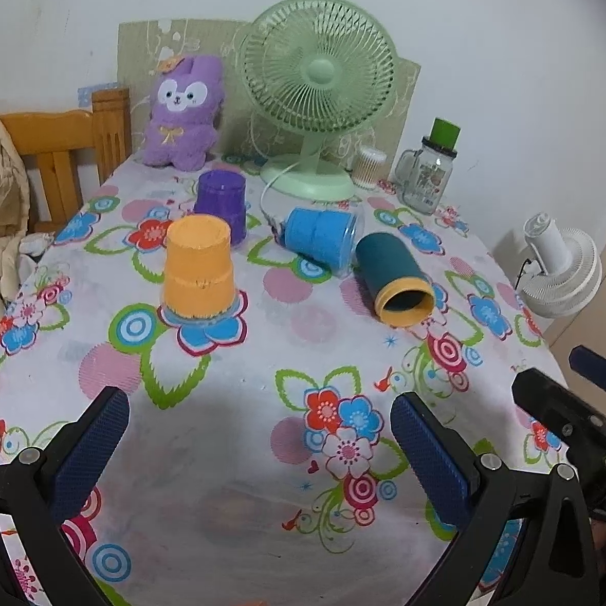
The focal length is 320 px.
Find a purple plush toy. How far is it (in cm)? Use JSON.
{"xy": [186, 96], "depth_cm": 44.9}
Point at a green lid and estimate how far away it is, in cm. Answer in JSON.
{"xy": [443, 133], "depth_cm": 43.3}
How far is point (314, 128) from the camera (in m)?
0.401
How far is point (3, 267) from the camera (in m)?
0.431
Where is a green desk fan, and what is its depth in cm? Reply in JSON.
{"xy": [315, 63], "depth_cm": 30.8}
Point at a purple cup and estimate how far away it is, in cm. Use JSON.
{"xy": [221, 189], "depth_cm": 31.8}
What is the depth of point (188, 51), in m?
0.448
